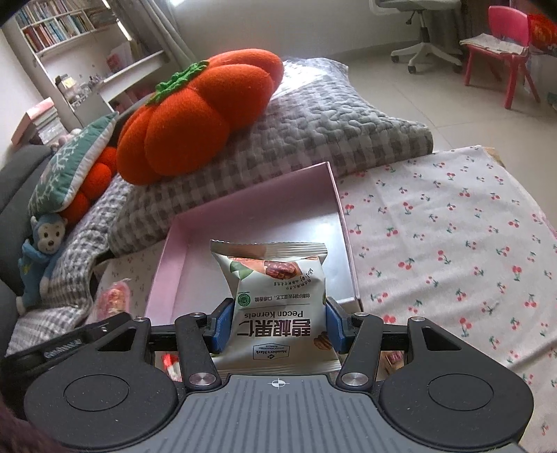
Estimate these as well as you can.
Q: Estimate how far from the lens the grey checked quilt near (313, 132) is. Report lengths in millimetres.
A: The camera is separated from the grey checked quilt near (313, 132) by 358 mm.
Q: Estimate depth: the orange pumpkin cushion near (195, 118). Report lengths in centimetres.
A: The distance from the camera to the orange pumpkin cushion near (195, 118) is 32.8 cm.
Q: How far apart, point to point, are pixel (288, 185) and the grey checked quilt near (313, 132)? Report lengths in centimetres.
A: Pixel (288, 185) and the grey checked quilt near (313, 132) sit about 9.2 cm from each other.
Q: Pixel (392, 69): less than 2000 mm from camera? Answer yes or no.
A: Yes
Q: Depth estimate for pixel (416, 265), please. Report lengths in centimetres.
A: Along the camera's viewing axis, pixel (416, 265) is 24.2 cm out.
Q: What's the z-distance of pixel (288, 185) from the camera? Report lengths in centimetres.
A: From the viewpoint of this photo, pixel (288, 185) is 35.2 cm away.
